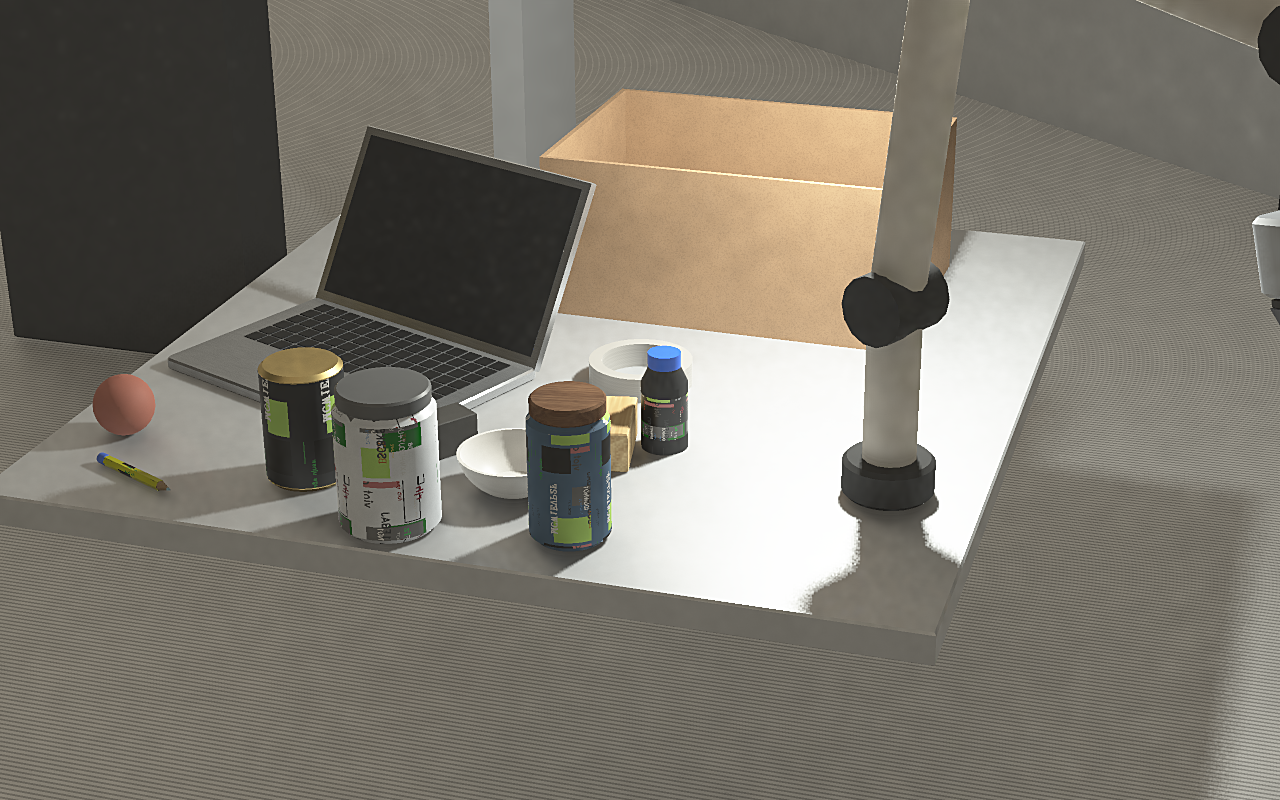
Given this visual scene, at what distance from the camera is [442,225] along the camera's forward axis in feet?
7.37

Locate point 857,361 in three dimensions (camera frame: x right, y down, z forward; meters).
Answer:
(0.216, -0.038, 2.192)

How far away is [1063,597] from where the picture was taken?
301.3 cm

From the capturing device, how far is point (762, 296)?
2232 mm

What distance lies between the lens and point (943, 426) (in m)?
2.05

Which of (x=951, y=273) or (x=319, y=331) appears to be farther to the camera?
(x=951, y=273)

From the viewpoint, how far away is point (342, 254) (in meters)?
2.32

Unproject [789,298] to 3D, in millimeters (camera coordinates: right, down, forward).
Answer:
(151, -102, 2224)

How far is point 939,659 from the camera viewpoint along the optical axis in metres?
2.87

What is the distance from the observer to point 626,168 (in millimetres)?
2225

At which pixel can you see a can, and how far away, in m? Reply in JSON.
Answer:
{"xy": [299, 417], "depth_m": 1.903}

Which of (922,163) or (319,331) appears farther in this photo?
(319,331)

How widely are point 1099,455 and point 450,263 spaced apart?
4.954 feet

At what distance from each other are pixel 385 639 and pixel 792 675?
0.54 meters

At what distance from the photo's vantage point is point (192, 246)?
12.153 feet

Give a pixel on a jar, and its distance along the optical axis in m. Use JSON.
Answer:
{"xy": [386, 455], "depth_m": 1.806}

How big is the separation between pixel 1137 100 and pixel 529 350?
2.93 meters

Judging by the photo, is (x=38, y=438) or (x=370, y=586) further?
(x=38, y=438)

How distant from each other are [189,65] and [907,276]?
2.04 m
